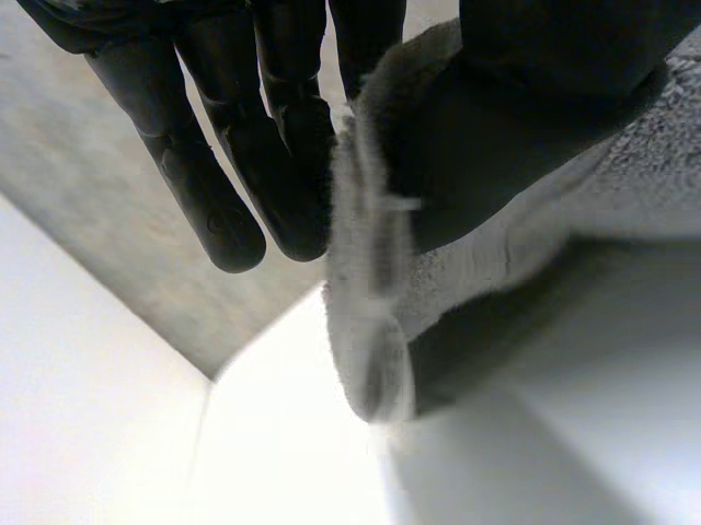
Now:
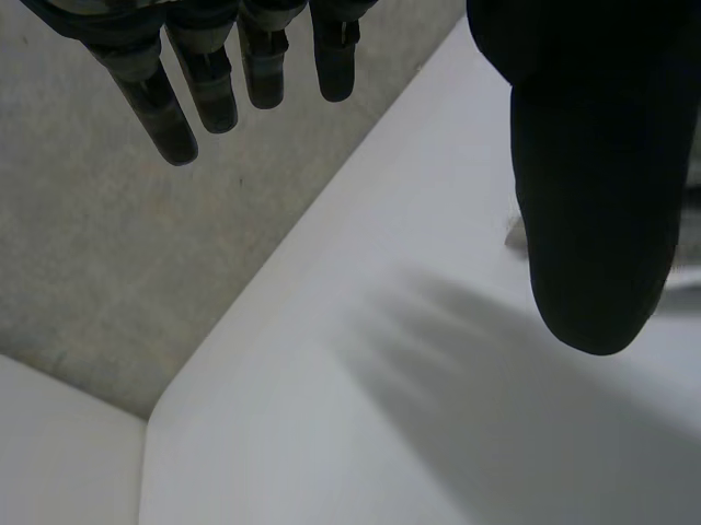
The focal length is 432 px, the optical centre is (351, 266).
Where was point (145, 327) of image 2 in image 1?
[230, 293]
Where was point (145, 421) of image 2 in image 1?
[210, 379]
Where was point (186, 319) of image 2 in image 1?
[269, 295]
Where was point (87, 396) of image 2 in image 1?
[167, 344]
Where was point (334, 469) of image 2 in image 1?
[417, 466]
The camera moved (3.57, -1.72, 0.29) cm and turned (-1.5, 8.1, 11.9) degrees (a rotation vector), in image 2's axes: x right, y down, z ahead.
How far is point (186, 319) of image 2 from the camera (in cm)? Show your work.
Match in image 1: (269, 295)
Lens distortion: small
Without the rotation = (269, 295) rotated by (1.5, -8.1, -11.9) degrees = (211, 308)
Disparity in x = 211 - 186 = 25 px
Pixels from centre = 211 - 351 = -140 px
Depth = (focal length * move right - pixels from centre * move ahead) / disparity = (432 * 3.57 - (-140) * 0.29) / 25 = (1542.24 - (-40.6)) / 25 = 1582.84 / 25 = 63.3 cm
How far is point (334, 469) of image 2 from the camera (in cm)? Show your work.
Match in image 1: (417, 466)
Lens distortion: small
Without the rotation = (417, 466) rotated by (1.5, -8.1, -11.9) degrees = (393, 438)
Disparity in x = 393 - 334 = 59 px
Pixels from centre = 393 - 351 = 42 px
Depth = (focal length * move right - pixels from centre * move ahead) / disparity = (432 * 3.57 - 42 * 0.29) / 59 = (1542.24 - 12.18) / 59 = 1530.06 / 59 = 25.9 cm
